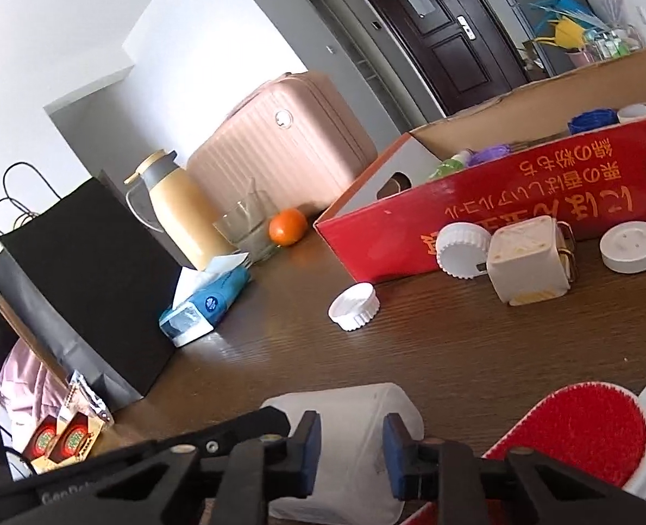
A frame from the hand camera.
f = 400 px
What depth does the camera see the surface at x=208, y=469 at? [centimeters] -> That's 8.2 cm.
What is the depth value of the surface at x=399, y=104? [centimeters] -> That's 394.2 cm.
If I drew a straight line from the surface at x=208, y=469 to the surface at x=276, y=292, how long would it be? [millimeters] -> Just about 418 mm.
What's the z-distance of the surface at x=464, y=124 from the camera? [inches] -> Roughly 17.2 in from the viewpoint.
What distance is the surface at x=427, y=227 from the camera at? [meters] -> The depth is 0.280 m.
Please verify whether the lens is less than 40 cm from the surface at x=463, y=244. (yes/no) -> Yes
